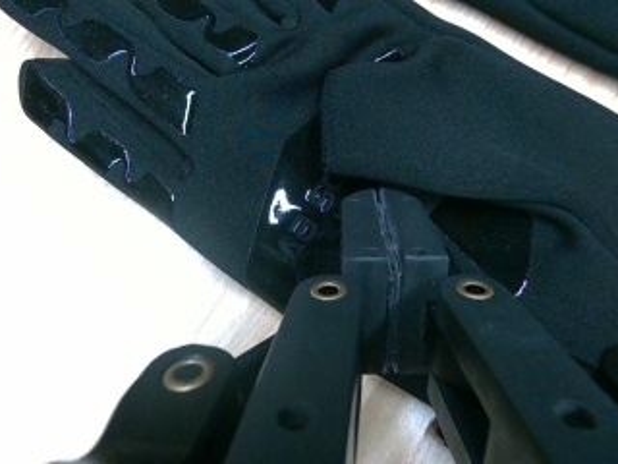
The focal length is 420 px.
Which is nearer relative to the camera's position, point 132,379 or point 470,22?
point 132,379

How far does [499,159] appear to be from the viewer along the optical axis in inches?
4.44

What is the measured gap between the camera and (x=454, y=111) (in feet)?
0.40

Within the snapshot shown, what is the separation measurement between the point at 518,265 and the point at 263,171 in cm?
6.8

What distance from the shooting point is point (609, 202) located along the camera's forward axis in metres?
0.11

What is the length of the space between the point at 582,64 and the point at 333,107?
3.28 inches

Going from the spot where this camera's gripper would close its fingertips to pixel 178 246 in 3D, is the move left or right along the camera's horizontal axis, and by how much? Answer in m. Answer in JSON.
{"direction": "left", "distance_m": 0.053}

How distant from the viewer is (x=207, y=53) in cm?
12.3

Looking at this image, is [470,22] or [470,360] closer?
[470,360]

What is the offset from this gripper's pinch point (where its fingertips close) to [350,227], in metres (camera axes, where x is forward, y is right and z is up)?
(-0.017, -0.011, 0.003)

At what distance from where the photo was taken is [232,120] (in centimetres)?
11.3

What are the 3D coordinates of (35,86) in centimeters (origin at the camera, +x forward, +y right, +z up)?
(11.1, -6.8, 3.7)

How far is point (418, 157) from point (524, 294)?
0.04 m

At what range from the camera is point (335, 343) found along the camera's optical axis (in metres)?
0.06

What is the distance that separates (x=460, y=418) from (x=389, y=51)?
0.374 ft

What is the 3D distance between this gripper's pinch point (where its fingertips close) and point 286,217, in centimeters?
2.7

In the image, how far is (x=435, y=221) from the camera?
0.359ft

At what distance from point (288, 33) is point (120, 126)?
56 millimetres

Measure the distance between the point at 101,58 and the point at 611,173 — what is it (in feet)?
0.48

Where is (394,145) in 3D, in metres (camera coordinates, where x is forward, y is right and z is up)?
(0.113, 0.024, 0.024)

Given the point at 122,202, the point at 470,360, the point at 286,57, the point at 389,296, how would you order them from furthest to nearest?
the point at 286,57 > the point at 122,202 > the point at 389,296 > the point at 470,360

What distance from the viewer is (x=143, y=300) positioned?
0.371ft

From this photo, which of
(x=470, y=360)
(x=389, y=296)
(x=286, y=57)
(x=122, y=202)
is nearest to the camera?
(x=470, y=360)

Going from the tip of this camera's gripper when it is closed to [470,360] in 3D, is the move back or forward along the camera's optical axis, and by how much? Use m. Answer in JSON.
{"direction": "back", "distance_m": 0.049}

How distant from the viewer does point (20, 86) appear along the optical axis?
0.12 metres

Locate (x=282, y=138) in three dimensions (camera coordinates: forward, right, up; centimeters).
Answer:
(11.2, -0.7, 2.5)

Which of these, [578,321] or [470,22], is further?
[470,22]
